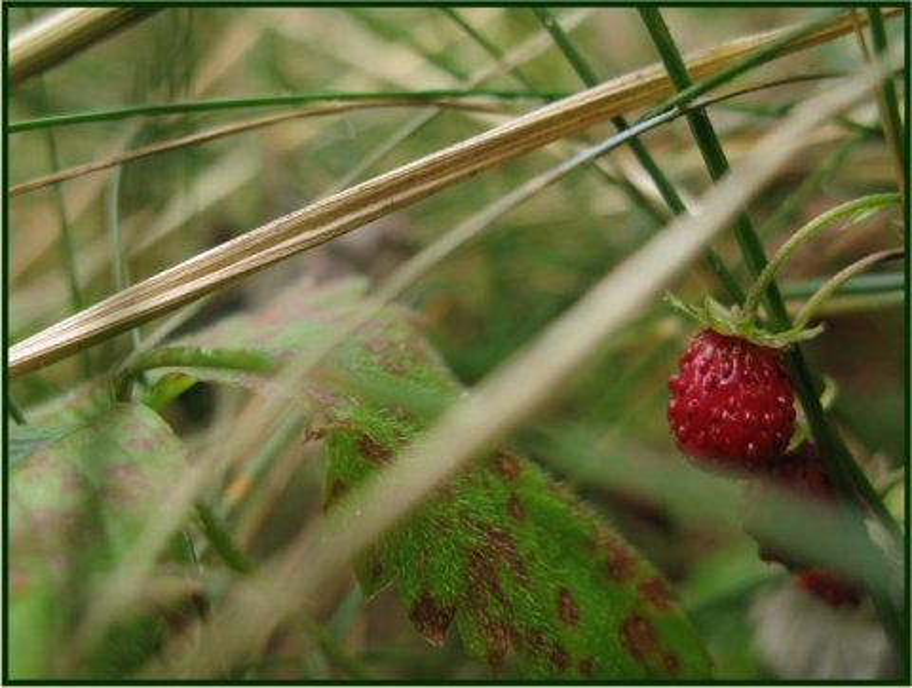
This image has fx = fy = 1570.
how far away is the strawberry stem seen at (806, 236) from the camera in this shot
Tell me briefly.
Close to 12.0 centimetres.

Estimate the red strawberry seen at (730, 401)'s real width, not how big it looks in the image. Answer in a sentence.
It's about 1.0 centimetres across.

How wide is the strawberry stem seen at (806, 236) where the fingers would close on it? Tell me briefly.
Maybe 0.1 centimetres.

